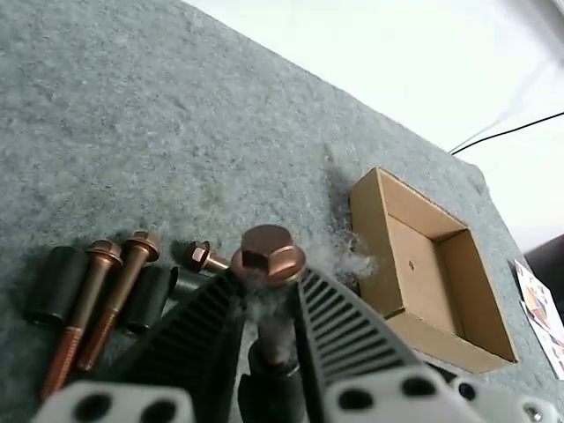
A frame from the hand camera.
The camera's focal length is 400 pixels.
Can you tell how far the spot at pixel 256,301 is from the camera?
Approximately 10.8 cm

How far from the camera would you say the spot at pixel 21,30 is?
Approximately 25.3 cm

Please determine whether the spot at pixel 115,324 is closer to the camera than the dark sleeve at pixel 274,382. Write 1 for yes and 0 for no.
0

Is the spot at pixel 160,17 nearer the camera than the copper bolt at pixel 266,252, or is it the reverse?
The copper bolt at pixel 266,252

Guess how far the spot at pixel 129,130 is from the lens.
Approximately 26.3 cm

